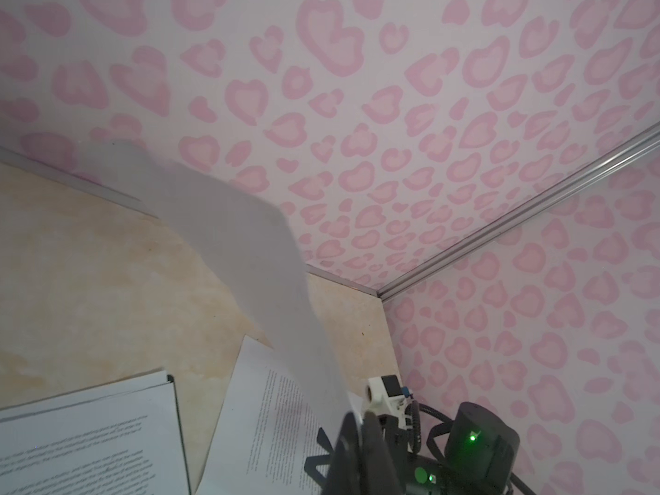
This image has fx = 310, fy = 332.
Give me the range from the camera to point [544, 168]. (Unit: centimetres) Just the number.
65.4

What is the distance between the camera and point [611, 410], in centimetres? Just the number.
55.0

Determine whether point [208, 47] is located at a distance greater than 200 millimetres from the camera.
yes

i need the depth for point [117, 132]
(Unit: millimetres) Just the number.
452

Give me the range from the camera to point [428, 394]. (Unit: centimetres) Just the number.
81.2

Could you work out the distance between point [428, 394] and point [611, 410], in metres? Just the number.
0.390

